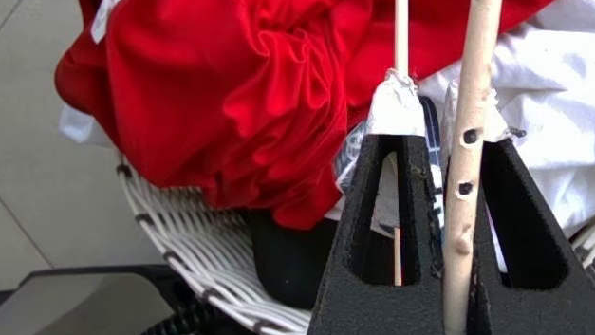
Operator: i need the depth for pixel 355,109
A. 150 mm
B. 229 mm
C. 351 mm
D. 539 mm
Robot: C
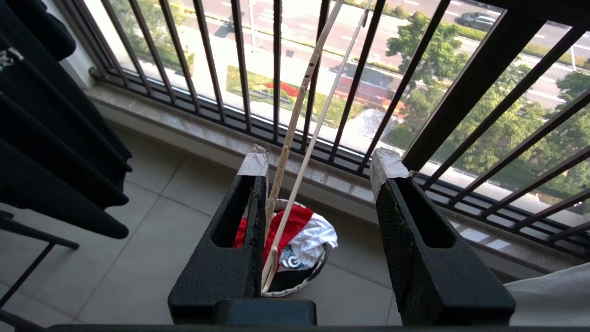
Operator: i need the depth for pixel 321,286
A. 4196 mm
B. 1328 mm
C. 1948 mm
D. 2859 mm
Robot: B
